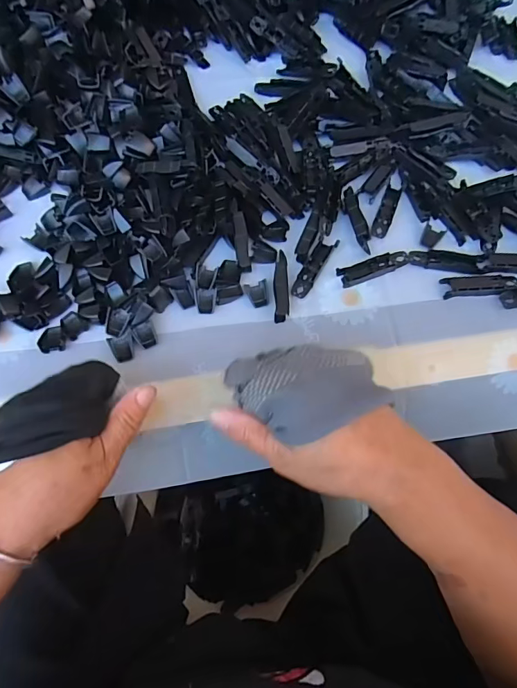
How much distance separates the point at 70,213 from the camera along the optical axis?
0.39m

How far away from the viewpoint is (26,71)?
16.05 inches

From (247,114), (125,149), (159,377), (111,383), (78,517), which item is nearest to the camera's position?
(78,517)

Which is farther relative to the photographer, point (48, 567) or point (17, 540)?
point (48, 567)

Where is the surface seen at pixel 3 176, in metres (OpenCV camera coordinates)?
(-0.243, -0.159, 0.424)

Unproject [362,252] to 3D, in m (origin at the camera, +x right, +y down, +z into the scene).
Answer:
(0.092, -0.081, 0.393)

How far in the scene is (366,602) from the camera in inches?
14.93

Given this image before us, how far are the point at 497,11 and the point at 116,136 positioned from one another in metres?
0.47

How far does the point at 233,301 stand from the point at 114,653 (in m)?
0.30

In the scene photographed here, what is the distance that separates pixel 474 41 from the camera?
1.595 ft

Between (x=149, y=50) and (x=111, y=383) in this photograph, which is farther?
(x=149, y=50)

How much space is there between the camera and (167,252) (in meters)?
0.38

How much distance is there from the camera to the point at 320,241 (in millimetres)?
394

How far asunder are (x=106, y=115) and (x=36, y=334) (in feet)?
0.69

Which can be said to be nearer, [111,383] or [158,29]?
[111,383]

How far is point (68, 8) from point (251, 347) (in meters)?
0.36

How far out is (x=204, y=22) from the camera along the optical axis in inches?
19.51

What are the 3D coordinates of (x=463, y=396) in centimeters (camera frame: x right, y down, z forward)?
(16.6, 4.2, 35.9)

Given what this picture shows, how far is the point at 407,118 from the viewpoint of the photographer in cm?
44.1

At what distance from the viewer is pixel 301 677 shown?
23.7cm

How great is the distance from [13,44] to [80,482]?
0.40 metres

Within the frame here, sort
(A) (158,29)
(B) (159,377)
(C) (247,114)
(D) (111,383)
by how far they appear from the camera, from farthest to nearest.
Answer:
(A) (158,29) → (C) (247,114) → (B) (159,377) → (D) (111,383)

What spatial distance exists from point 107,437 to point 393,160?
361mm
